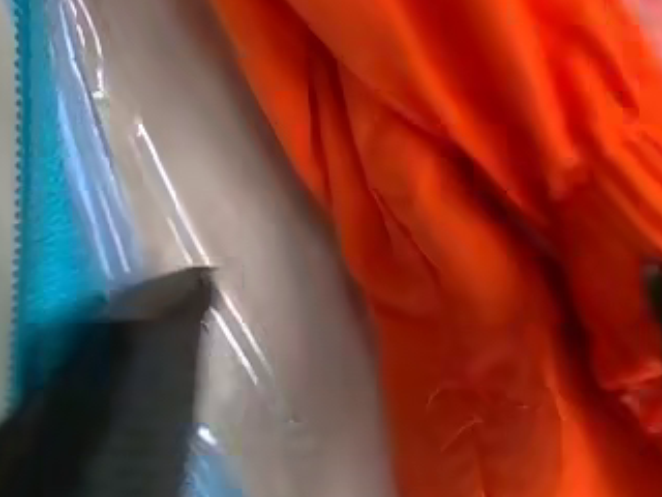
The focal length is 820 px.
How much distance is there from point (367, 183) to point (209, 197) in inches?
1.01

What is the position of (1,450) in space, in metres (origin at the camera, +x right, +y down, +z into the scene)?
(-0.026, 0.016, 0.067)

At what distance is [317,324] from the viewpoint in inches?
5.14

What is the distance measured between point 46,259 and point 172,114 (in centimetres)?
4.5

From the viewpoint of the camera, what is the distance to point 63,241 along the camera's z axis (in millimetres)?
90

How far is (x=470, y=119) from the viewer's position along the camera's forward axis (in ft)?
0.356

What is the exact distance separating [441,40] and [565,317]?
1.66 inches

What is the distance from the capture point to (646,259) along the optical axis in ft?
0.349

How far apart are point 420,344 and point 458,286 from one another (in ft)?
0.037

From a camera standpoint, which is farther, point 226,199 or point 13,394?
point 226,199

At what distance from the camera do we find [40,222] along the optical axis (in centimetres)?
9.1

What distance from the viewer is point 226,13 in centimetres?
11.3

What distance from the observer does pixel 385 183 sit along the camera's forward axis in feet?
0.371

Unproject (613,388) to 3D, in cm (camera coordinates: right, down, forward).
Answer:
(3.9, 1.9, 11.2)

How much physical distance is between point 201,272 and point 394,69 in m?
0.037

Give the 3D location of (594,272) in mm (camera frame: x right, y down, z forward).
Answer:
(36, 3, 111)

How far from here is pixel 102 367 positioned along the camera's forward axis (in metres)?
0.073

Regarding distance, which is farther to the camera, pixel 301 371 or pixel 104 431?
pixel 301 371

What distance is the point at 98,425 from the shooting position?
6.8 centimetres

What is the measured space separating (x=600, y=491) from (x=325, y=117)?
0.211ft

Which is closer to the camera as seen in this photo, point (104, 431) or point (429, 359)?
point (104, 431)
